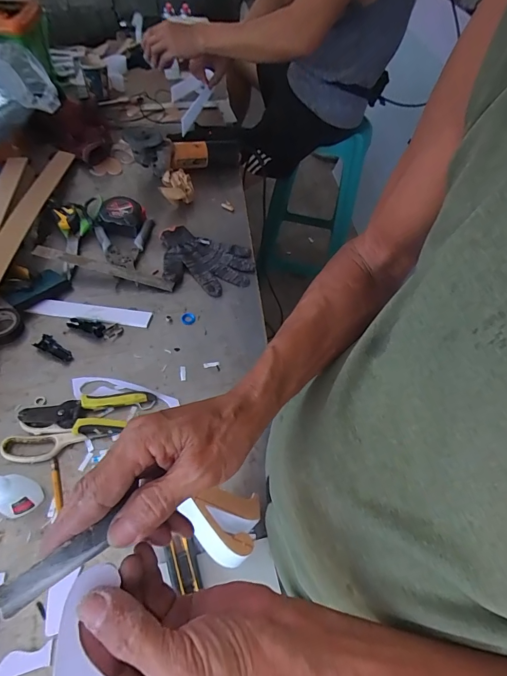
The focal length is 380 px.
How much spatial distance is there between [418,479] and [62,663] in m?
0.23

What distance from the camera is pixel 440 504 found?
24.2 cm

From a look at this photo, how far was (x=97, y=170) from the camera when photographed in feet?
2.90

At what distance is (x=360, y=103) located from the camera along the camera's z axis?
116.4 cm

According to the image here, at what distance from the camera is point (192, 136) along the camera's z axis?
0.93 m

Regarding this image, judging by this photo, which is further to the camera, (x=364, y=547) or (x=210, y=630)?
(x=364, y=547)

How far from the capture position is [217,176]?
0.93 metres

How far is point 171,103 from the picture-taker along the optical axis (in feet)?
3.60

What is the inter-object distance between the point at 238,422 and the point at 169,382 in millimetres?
341

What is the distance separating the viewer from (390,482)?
0.26 meters

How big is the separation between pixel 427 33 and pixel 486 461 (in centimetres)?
136.5

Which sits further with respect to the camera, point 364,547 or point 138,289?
point 138,289

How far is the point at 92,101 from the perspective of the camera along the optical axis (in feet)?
3.31

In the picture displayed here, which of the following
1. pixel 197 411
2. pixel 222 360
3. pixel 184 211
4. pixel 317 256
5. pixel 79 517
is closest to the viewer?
pixel 79 517

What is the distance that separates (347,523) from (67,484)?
1.199 feet

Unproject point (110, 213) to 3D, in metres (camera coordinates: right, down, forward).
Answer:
(-0.284, -0.248, 0.747)

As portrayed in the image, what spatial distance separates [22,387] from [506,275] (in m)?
0.59

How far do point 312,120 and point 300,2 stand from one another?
1.028 ft

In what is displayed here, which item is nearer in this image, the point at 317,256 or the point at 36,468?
the point at 36,468

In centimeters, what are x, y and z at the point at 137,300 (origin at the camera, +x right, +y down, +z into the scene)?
(-20.6, -6.6, 66.7)

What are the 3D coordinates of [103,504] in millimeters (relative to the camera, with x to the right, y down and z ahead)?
(-88, 97, 219)

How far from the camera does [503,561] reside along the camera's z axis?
0.21 metres

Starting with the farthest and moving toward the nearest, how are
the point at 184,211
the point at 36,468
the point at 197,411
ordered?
the point at 184,211, the point at 36,468, the point at 197,411
